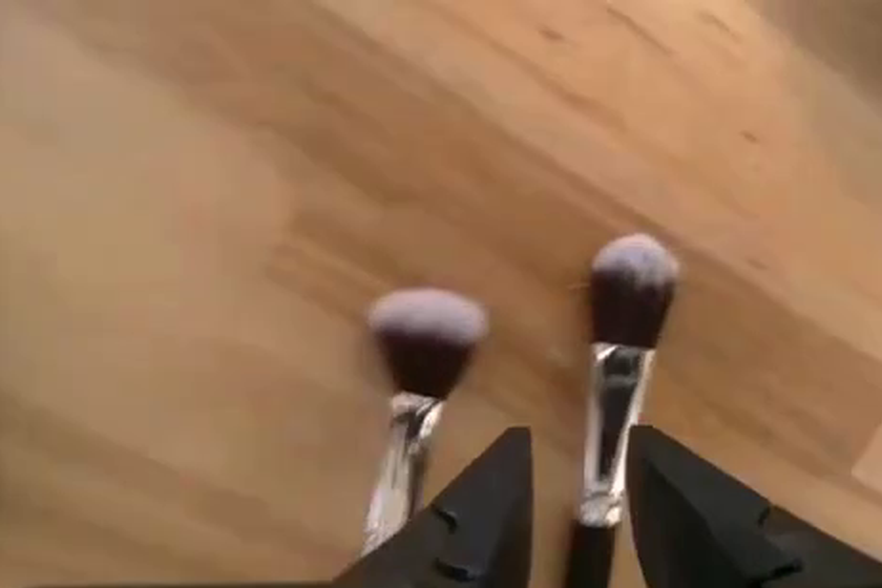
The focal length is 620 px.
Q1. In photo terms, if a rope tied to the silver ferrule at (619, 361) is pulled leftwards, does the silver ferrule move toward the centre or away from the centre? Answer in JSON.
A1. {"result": "toward the centre"}

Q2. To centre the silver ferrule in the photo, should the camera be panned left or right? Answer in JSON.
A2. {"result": "right"}

